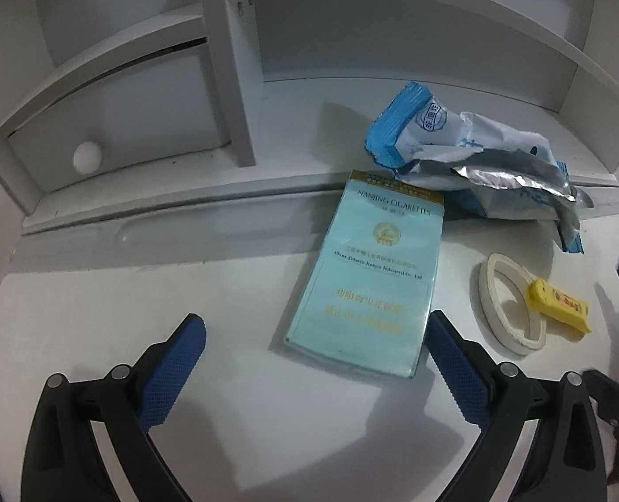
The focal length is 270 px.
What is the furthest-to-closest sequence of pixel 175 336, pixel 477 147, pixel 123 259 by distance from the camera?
pixel 123 259 → pixel 477 147 → pixel 175 336

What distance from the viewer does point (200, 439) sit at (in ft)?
0.292

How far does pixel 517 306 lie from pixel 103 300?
23.4cm

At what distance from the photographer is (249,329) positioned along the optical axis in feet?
0.383

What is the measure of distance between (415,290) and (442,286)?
26mm

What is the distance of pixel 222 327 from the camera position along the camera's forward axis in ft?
0.384

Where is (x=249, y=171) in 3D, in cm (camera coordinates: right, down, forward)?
(-3.9, -5.2, 16.8)

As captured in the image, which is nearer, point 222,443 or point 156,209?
point 222,443

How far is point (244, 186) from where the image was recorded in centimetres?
16.1

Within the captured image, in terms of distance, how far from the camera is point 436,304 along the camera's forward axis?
12.0 centimetres

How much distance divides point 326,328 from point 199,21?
15.2 cm

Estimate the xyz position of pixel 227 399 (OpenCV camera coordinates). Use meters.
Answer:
(-0.035, 0.064, 0.100)

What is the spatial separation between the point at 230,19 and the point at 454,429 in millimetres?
217

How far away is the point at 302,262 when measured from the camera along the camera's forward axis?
0.134 metres

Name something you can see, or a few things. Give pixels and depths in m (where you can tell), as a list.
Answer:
- small knobbed drawer (104, 117): 0.128 m
- crumpled blue-and-white foil-lined snack wrapper (478, 161): 0.108 m
- thin white plastic ring (509, 306)

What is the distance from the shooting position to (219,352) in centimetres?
11.1

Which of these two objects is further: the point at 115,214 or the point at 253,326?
the point at 115,214

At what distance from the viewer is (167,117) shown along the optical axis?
14.5cm
